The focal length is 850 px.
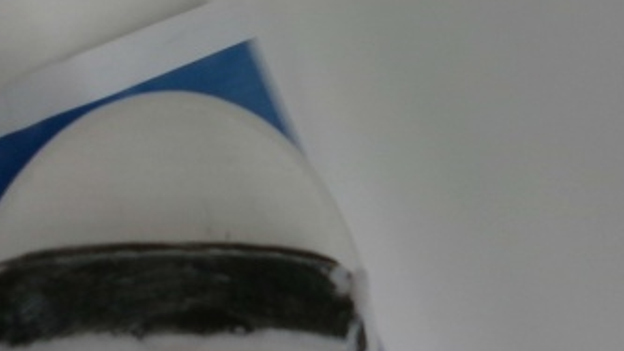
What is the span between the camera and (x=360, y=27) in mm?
190

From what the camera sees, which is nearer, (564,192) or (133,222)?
(133,222)

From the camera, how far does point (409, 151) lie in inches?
7.83

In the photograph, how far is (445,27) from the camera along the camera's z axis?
0.196m

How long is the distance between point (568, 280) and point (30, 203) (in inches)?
5.38

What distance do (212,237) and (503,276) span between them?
95mm

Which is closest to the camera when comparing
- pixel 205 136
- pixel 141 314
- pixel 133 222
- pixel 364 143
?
pixel 141 314

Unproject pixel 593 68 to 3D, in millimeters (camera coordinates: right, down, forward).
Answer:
(70, -27, 208)

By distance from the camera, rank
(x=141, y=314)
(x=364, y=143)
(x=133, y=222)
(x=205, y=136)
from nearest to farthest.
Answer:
(x=141, y=314) → (x=133, y=222) → (x=205, y=136) → (x=364, y=143)

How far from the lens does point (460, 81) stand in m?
0.199

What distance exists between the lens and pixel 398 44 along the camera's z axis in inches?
7.62

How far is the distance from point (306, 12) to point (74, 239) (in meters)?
0.079

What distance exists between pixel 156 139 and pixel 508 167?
0.302 ft

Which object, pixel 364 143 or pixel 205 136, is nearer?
pixel 205 136

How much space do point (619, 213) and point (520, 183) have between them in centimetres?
3.1

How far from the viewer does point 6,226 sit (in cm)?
14.1

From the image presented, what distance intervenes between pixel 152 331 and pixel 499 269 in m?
0.119

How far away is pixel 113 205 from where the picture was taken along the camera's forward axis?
0.456 ft

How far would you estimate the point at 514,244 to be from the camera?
210 millimetres

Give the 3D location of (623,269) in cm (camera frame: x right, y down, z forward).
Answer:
(8.2, 2.5, 22.0)

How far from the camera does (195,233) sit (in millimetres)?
142

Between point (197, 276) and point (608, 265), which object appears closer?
point (197, 276)

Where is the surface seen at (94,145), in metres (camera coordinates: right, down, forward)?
(-0.038, -0.005, 0.152)
